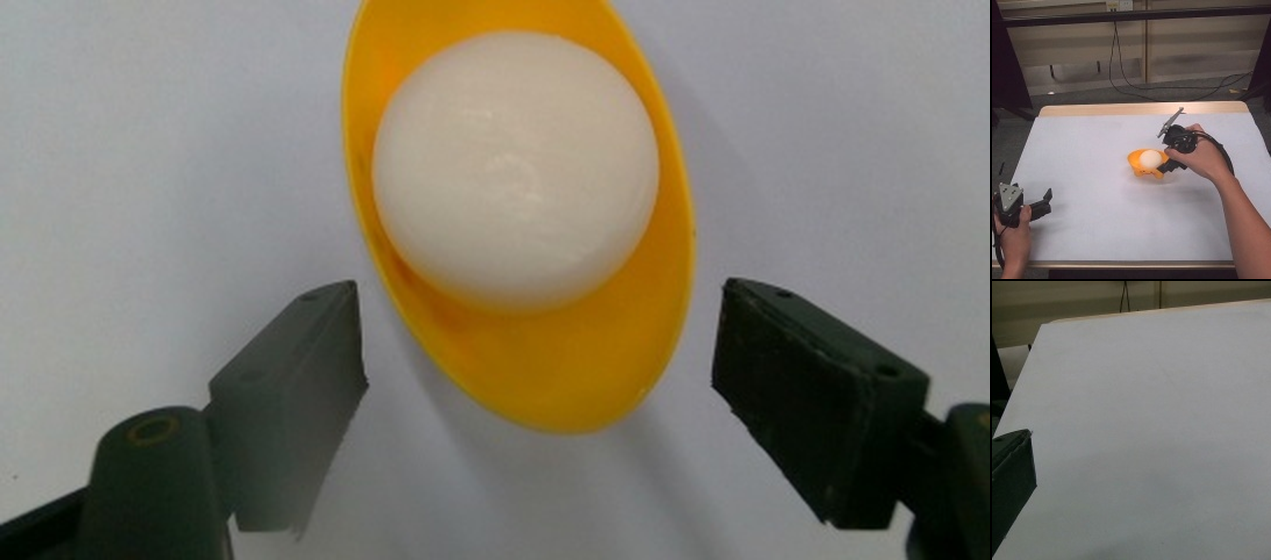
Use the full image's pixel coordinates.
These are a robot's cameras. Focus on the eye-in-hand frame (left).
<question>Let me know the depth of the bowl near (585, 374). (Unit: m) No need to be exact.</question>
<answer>0.11 meters</answer>
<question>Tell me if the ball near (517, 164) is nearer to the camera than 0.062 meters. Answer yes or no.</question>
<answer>no</answer>
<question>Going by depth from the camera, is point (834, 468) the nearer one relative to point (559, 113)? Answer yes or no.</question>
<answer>yes</answer>
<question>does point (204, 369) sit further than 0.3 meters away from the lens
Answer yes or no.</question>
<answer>no</answer>
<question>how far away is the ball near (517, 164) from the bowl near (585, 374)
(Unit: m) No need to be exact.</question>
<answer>0.05 meters</answer>
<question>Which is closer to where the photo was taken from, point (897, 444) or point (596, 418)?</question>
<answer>point (897, 444)</answer>
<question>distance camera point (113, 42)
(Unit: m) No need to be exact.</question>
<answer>0.19 meters</answer>
